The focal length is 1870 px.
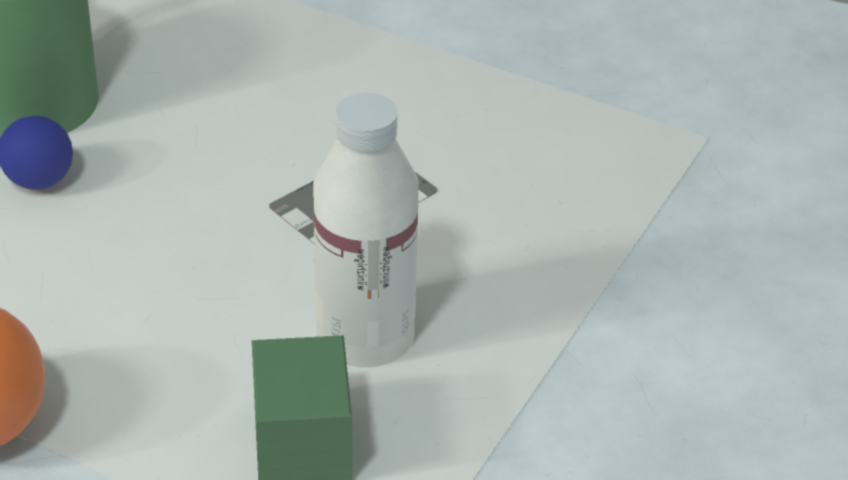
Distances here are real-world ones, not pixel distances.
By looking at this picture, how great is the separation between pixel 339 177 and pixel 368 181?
0.01 metres

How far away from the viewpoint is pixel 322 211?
3.047ft

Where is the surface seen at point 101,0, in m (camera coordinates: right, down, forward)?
(-0.213, -0.158, 1.236)

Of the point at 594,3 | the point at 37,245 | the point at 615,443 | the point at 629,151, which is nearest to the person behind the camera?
the point at 615,443

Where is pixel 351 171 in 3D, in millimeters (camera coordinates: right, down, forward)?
(-35, -33, 912)

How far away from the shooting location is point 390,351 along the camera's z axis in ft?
3.23

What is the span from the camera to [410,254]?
0.95 m

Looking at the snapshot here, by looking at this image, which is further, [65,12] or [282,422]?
[65,12]

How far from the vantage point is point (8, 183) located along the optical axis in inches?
42.98

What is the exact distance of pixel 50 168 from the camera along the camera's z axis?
1064 mm

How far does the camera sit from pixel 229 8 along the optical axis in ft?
4.04

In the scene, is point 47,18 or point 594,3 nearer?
point 47,18

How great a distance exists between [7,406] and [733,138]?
480 mm

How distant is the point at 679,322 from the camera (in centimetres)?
101.9

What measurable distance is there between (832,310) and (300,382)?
0.31 meters

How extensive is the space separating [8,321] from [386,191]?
0.640 feet

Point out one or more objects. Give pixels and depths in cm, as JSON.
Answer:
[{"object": "ball", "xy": [35, 152], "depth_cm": 105.9}, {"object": "bottle", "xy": [366, 235], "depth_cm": 92.5}]

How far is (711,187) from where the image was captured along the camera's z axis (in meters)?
1.11
